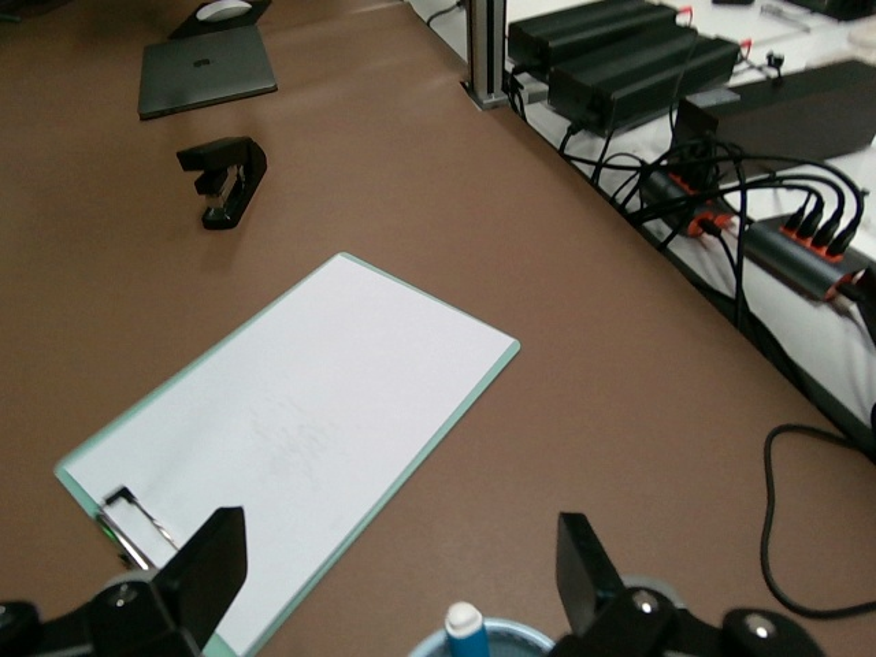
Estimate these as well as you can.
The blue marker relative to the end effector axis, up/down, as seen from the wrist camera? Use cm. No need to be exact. 6 centimetres down relative to the gripper axis.
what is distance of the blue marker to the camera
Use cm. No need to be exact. I'd say 20 centimetres.
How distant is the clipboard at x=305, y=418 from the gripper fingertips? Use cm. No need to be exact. It's 27 centimetres.
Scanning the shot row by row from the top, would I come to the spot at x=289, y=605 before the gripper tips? No.
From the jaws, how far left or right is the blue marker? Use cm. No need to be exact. Something like 2 centimetres right.
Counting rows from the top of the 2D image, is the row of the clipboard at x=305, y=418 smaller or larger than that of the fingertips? The row number is smaller for the clipboard at x=305, y=418.
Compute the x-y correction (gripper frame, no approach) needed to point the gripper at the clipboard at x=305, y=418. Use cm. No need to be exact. Shift 9 centimetres left and 4 centimetres down.
